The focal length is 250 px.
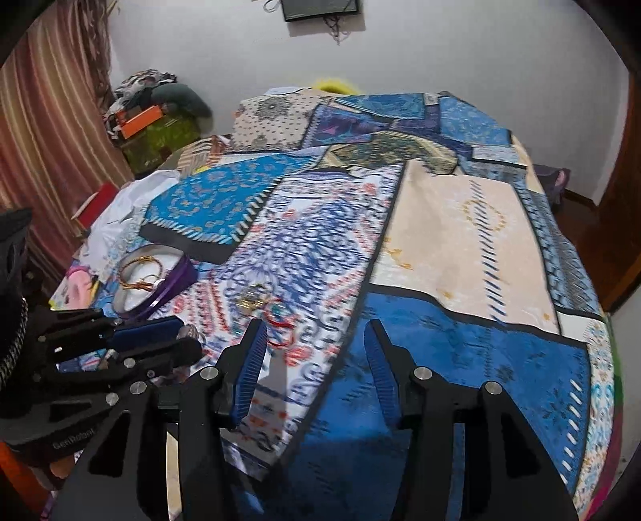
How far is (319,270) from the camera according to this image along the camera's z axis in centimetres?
17.8

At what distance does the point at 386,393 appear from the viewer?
77mm

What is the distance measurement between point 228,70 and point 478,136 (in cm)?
150.8

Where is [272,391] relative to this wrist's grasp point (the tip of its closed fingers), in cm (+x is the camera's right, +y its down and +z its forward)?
(-2.2, 3.0, -1.1)

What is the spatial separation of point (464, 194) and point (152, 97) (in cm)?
172.8

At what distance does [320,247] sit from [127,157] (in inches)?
74.85

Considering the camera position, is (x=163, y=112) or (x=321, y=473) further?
(x=163, y=112)

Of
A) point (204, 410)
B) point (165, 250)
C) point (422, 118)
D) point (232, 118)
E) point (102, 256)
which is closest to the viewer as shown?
point (204, 410)

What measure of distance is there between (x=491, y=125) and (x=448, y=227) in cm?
52.5

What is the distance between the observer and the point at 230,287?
0.179 meters

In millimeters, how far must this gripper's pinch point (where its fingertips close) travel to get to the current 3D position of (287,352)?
24

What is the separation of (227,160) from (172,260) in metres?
0.436

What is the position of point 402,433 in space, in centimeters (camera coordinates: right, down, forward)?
(4.0, 7.5, 8.6)

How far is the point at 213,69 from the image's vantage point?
1155 mm

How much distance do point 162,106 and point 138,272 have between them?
1.537 metres

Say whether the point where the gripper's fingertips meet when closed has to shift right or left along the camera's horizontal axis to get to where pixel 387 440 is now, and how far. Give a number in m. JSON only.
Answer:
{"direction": "right", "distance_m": 0.032}

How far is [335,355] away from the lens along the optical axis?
0.432 feet

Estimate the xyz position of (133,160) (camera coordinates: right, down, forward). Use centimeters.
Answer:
(-128.4, -74.9, 131.7)

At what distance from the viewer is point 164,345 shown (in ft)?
0.403

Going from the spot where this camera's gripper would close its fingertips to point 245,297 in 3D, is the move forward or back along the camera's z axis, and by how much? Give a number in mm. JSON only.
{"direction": "forward", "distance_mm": 43}

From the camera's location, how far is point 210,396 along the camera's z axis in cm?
6.6

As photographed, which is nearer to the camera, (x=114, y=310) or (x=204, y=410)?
(x=204, y=410)

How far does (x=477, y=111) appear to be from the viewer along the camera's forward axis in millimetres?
479

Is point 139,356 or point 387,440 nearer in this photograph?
point 387,440

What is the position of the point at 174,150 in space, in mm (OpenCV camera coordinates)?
(-918, -770, 1343)

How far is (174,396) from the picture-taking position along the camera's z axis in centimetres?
6.6

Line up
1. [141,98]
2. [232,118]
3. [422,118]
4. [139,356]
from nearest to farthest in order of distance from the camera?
[139,356] → [422,118] → [141,98] → [232,118]
